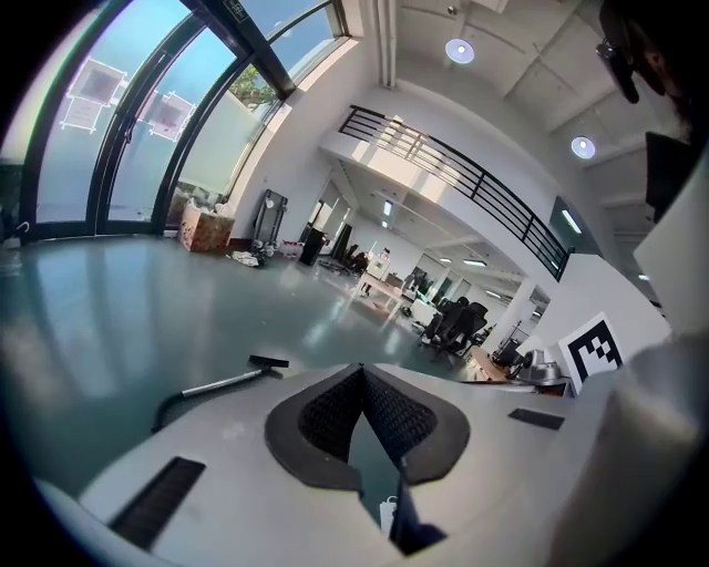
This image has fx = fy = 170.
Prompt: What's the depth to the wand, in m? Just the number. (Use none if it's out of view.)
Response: 0.66

